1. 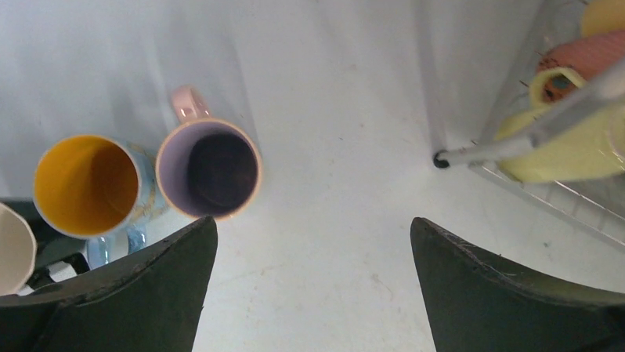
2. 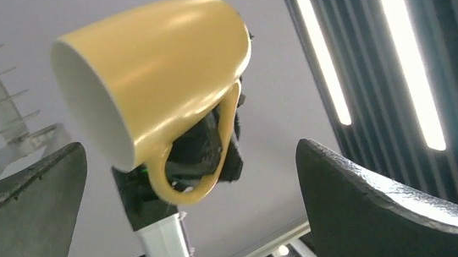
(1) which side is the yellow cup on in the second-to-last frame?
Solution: right
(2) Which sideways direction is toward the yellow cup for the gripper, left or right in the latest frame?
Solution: left
